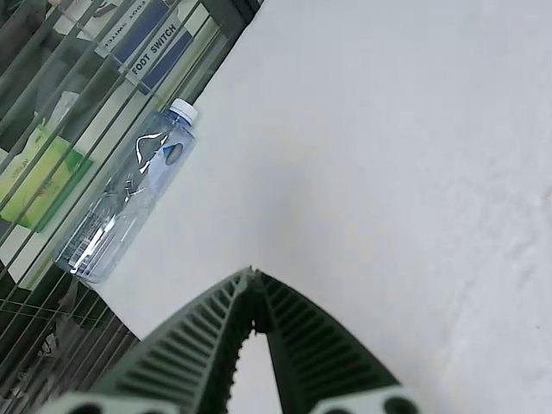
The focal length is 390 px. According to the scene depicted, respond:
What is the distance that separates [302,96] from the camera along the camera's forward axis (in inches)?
17.20

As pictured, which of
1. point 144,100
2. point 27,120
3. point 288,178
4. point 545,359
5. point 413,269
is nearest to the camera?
point 545,359

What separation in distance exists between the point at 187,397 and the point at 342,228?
27.7 cm

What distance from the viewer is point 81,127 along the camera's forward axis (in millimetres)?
499

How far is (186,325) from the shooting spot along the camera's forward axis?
10.2 cm

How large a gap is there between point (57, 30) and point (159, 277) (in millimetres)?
292

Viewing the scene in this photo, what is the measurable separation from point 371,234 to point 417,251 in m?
0.040

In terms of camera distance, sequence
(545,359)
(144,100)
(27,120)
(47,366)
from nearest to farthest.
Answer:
(545,359) < (27,120) < (144,100) < (47,366)

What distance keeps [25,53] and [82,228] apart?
0.654 feet

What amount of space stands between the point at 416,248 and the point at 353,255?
5.1cm

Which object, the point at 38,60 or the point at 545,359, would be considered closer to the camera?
the point at 545,359

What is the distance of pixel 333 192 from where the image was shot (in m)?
0.367

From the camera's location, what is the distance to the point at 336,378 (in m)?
0.088

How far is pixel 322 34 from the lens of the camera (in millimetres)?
463

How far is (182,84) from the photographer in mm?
546

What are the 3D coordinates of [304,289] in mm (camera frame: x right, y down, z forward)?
(24, 72, 340)

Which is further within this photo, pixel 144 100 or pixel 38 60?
pixel 144 100

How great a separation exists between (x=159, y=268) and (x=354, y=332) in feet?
0.744

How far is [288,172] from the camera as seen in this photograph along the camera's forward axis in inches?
15.77

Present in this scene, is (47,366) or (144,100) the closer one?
(144,100)

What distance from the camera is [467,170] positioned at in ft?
1.042

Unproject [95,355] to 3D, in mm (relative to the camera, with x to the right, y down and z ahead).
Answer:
(-559, 459, 1204)

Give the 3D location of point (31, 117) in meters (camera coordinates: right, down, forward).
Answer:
(-0.288, -0.104, 0.458)
